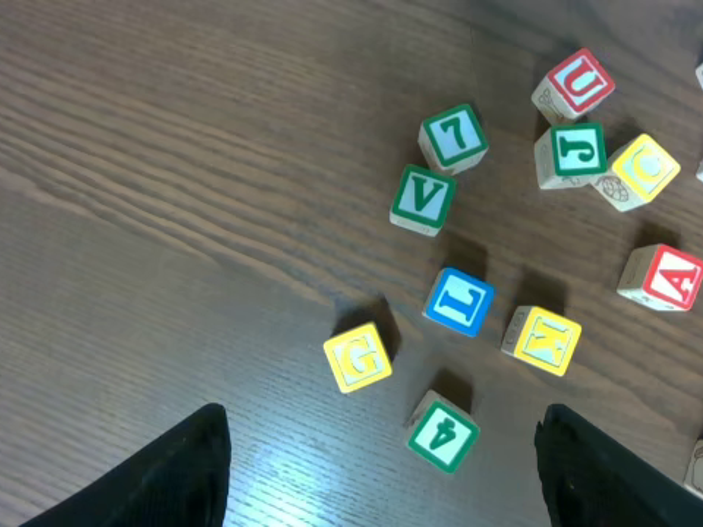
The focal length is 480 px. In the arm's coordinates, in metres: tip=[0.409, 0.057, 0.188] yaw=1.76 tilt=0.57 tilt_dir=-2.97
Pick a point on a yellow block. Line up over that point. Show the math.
Yellow block: at (358, 359)
Where the gripper would land: (372, 360)
Error right in the image ≈ -0.008 m
Error up in the image ≈ 0.002 m
Image right, in the arm's axes = (cos(yaw), sin(yaw)) = (cos(1.76), sin(1.76)) = (-0.188, 0.982)
Image up, in the arm's axes = (-sin(yaw), cos(yaw)) = (-0.982, -0.188)
Move = error right · image right + error up · image up = -0.008 · (-0.188, 0.982) + 0.002 · (-0.982, -0.188) = (0.000, -0.008) m
New position = tip + move = (0.409, 0.057) + (0.000, -0.008) = (0.409, 0.049) m
Distance to move = √(0.000² + (-0.008)²) = 0.008 m
Lined up already (within 0.02 m)? 0.008 < 0.02, so yes
